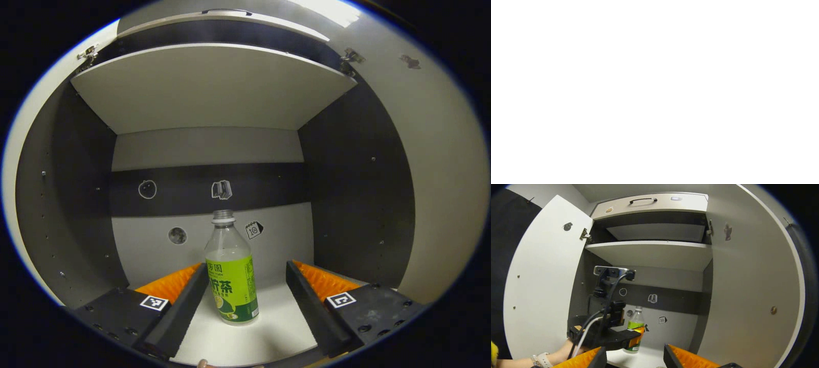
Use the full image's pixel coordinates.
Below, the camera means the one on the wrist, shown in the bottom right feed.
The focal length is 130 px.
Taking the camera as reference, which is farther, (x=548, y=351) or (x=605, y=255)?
(x=605, y=255)

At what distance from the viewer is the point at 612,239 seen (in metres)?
0.652

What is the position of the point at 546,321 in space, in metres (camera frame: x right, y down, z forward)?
(-0.342, 0.155, 0.256)

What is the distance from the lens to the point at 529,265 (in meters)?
0.210

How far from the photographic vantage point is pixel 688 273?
594 mm

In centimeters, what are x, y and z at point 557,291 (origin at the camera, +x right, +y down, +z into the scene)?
(-32.1, 4.8, 31.3)

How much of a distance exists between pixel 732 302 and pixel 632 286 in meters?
0.521

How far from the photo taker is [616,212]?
1.444 ft

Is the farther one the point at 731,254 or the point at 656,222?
the point at 656,222

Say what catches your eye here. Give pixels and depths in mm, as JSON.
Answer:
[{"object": "bottle", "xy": [636, 320], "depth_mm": 426}, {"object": "handle", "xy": [655, 200], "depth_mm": 420}]

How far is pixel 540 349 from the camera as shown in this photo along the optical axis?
197 mm

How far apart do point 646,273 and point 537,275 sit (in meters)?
0.489

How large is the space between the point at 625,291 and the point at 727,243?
21.35 inches

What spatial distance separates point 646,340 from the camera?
1.745 ft

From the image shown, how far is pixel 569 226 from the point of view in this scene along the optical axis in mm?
343

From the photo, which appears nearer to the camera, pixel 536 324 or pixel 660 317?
pixel 536 324

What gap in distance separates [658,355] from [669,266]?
456 mm

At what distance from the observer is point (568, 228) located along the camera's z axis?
0.340 metres
